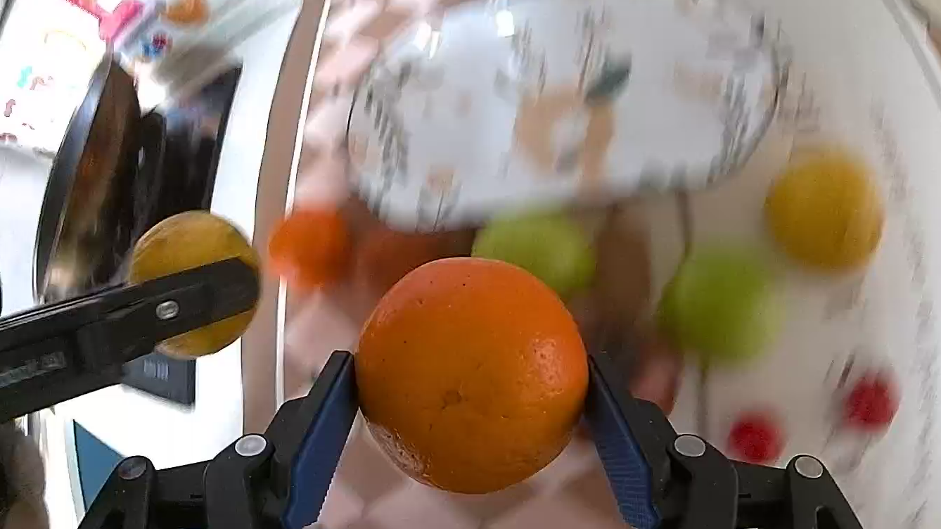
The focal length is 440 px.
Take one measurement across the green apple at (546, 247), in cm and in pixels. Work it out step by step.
Actual size ≈ 5.5 cm
Endpoints: (491, 221), (594, 270)
Size in pixels = sqrt((594 - 491)^2 + (270 - 221)^2) = 114 px
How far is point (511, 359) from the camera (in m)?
0.09
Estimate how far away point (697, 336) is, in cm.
16.7
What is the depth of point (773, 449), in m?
0.15
